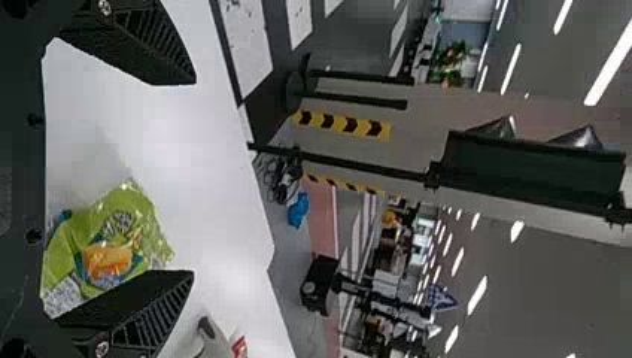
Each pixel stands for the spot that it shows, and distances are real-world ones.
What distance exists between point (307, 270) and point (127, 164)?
3.807 meters

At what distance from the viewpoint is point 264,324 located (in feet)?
3.392

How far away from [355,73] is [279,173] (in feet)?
3.393

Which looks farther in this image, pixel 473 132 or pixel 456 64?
pixel 456 64

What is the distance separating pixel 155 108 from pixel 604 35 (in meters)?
4.886

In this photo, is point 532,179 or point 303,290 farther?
point 303,290

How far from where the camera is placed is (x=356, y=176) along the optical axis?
9.212ft

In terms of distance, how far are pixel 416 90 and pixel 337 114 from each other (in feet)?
2.565

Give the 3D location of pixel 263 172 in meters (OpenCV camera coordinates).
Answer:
(-0.386, -0.038, 2.361)

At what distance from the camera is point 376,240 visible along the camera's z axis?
10.801 meters

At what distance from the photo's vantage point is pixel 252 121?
209.3cm

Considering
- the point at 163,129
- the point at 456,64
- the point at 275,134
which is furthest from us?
the point at 456,64

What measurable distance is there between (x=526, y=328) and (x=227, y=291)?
15.098 feet

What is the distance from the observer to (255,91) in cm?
204.7

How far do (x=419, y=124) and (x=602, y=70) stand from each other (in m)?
2.505

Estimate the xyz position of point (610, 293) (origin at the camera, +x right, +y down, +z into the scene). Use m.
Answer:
(2.402, 0.945, 2.619)

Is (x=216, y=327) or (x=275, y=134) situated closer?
(x=216, y=327)

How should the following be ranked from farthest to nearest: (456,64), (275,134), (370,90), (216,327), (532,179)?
1. (456,64)
2. (370,90)
3. (275,134)
4. (532,179)
5. (216,327)

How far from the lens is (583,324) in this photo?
2884 mm

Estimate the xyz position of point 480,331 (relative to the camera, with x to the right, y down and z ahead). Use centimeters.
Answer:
(284.9, 267.7, 555.1)

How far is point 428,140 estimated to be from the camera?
2.325 m

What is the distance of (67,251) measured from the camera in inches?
12.91

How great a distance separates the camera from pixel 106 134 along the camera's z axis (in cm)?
35.5
